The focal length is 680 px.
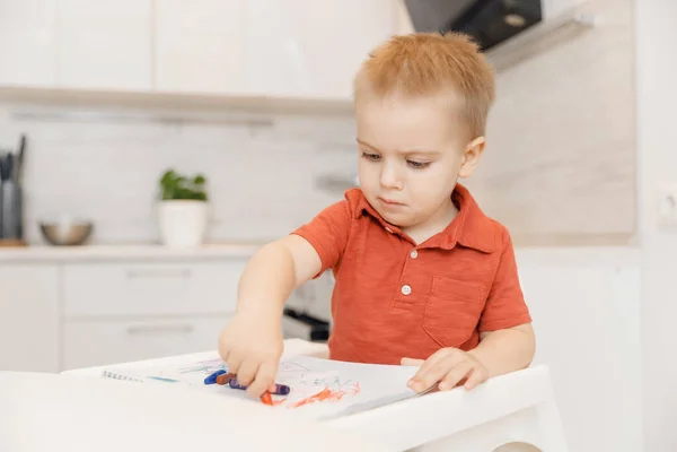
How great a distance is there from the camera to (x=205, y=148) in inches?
109

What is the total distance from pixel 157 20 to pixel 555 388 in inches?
72.2

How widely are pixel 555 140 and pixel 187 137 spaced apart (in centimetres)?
157

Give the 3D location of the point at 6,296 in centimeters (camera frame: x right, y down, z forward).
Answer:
(-103, 22, 211)

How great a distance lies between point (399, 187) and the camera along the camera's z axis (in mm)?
855

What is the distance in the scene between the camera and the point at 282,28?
8.25 ft

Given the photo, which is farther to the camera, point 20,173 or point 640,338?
point 20,173

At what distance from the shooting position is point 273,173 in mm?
2852

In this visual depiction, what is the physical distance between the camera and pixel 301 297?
6.73 feet

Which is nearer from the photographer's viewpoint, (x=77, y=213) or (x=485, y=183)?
(x=485, y=183)

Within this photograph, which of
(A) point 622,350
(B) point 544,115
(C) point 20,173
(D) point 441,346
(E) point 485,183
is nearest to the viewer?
(D) point 441,346

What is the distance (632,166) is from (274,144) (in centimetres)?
170

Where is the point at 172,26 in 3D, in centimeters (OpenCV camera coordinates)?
(-59, -71, 243)

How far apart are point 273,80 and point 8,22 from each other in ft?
2.99

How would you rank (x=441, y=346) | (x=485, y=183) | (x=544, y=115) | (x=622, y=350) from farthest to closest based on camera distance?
1. (x=485, y=183)
2. (x=544, y=115)
3. (x=622, y=350)
4. (x=441, y=346)

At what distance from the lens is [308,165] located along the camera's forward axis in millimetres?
2889

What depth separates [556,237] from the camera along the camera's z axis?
168 cm

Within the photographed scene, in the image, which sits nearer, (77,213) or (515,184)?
(515,184)

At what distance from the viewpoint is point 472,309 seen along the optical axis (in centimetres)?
90

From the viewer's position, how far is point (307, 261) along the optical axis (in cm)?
84

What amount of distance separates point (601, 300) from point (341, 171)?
66.4 inches

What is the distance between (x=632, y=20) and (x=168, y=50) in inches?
62.8

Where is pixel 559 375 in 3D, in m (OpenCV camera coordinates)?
(0.44, 0.30, 1.37)
